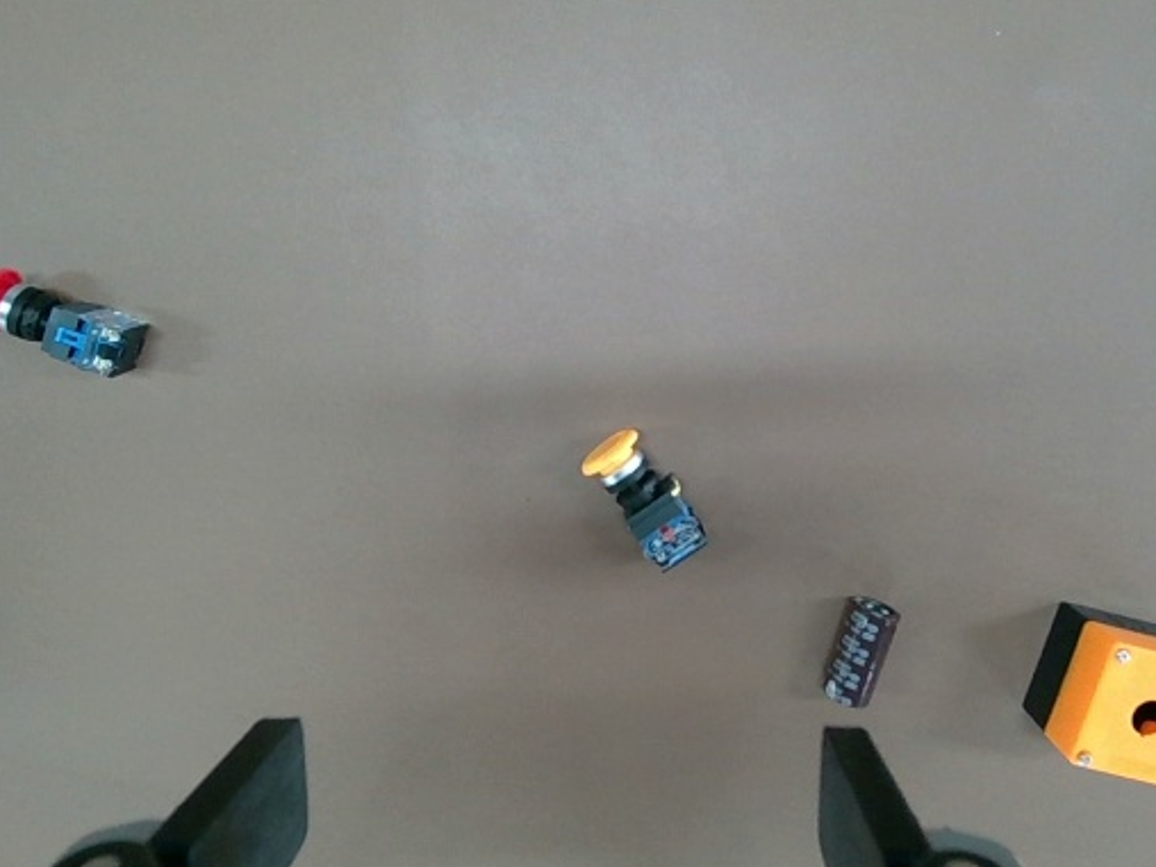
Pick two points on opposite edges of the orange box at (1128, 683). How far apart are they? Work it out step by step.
Real size ~ 9.2 cm
Opposite edges: (1097, 773), (1150, 625)
Size in pixels = sqrt((1150 - 1097)**2 + (773 - 625)**2) = 157 px
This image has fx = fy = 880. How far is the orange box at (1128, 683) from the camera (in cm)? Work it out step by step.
Distance from the camera = focal length * real size / size in pixels = 880 * 9.2 / 157 = 51.6 cm
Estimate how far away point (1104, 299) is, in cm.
51.4
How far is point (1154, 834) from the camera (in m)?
0.58
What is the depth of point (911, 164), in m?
0.50
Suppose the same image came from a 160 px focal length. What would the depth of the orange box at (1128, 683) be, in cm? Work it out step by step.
Distance from the camera = focal length * real size / size in pixels = 160 * 9.2 / 157 = 9.4 cm
